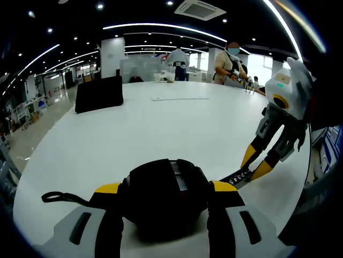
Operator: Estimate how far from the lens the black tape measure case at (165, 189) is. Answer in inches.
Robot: 3.0
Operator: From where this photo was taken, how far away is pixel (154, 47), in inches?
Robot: 194.0
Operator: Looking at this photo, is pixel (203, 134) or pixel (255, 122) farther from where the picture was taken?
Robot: pixel (255, 122)
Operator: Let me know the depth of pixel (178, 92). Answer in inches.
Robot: 26.3
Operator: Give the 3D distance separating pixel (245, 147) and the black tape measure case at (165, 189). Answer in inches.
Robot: 10.1
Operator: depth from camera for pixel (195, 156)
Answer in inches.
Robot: 8.6
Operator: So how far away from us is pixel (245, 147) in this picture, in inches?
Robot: 9.5
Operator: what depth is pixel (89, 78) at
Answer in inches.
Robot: 153.0
